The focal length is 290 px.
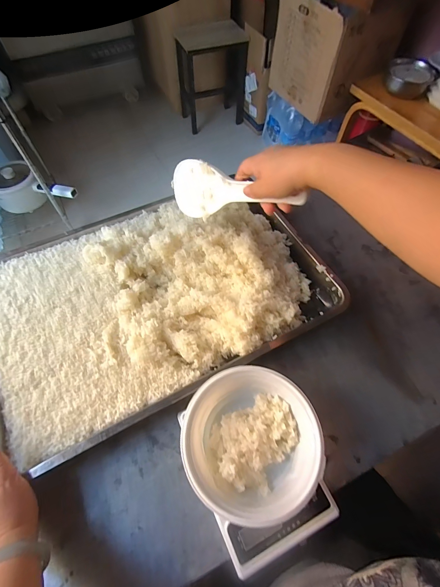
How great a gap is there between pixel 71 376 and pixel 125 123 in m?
1.914

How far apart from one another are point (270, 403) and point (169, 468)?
0.178 meters

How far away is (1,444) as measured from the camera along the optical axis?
0.397m

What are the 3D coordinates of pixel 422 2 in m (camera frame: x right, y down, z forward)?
(0.706, -1.016, 1.003)

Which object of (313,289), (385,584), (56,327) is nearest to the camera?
(385,584)

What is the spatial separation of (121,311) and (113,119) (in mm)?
1840

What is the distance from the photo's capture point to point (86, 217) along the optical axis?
1.392 metres

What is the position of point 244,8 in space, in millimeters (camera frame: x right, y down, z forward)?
(124, -1450, 1464)

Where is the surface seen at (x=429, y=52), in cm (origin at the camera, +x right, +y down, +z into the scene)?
(87.8, -100.7, 120.1)

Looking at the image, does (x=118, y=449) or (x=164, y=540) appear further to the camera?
(x=118, y=449)

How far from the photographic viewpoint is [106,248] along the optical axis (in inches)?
19.86

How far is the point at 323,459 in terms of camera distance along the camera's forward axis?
334 mm

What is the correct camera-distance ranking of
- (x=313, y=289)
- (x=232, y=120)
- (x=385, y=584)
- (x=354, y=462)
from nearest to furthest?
(x=385, y=584) < (x=354, y=462) < (x=313, y=289) < (x=232, y=120)

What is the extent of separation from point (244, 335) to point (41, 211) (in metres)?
1.252

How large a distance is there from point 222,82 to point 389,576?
2.038 m

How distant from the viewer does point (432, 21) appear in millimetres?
1074

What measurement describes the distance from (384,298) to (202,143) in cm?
167.4

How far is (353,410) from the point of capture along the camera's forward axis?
0.457m

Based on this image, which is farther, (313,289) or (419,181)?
(313,289)

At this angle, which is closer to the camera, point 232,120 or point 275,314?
point 275,314

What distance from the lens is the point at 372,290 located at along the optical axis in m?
0.564

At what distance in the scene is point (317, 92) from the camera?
3.858ft

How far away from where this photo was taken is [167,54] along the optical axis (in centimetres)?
154.9
